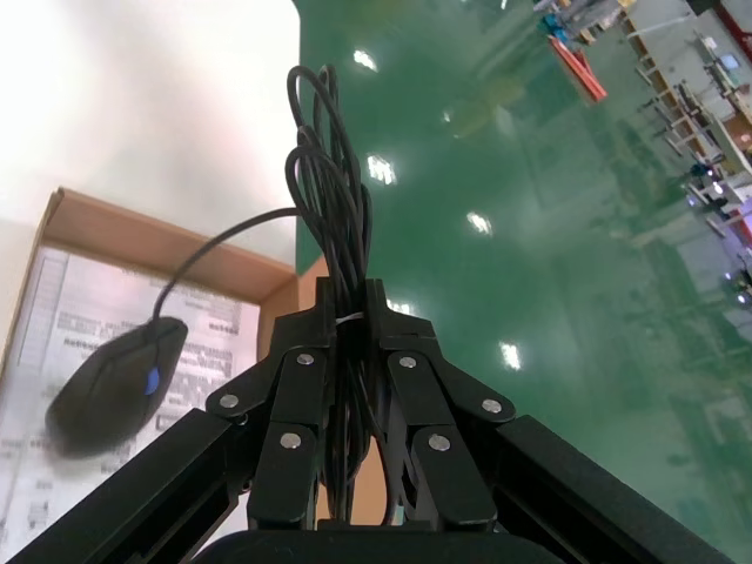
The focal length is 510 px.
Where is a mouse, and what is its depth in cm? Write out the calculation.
Location: (107, 400)
Opposite edges: (60, 453), (179, 320)
Apparent size = sqrt((179 - 60)^2 + (453 - 320)^2) = 178 px
True size ≈ 10.2 cm
Distance from the camera = focal length * true size / apparent size = 510 * 10.2 / 178 = 29.2 cm
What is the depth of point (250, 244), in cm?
43.2
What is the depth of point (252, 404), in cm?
10.4
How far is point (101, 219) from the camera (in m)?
0.318
